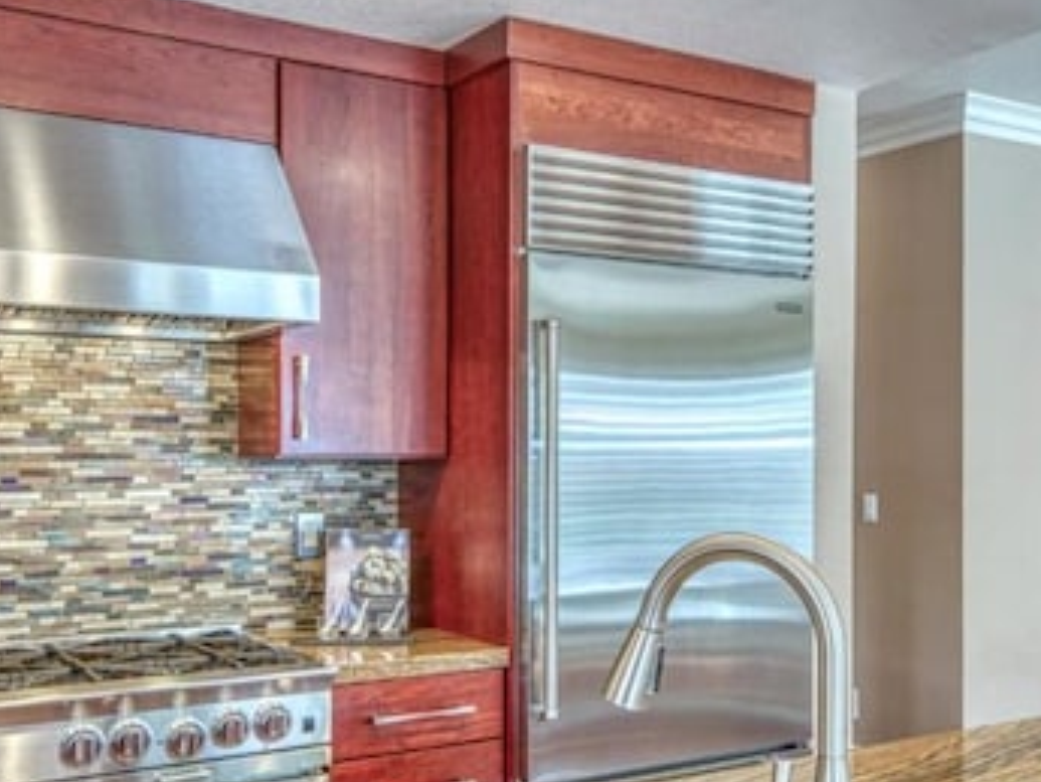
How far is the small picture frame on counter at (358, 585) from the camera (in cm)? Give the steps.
Opposite edges: (363, 529), (363, 643)
Physical span ~ 28.1 cm
Apparent span = 643 - 529 = 114 px
Focal length ~ 1290 px
Distance = focal length * physical span / apparent span = 1290 * 28.1 / 114 = 318.0 cm
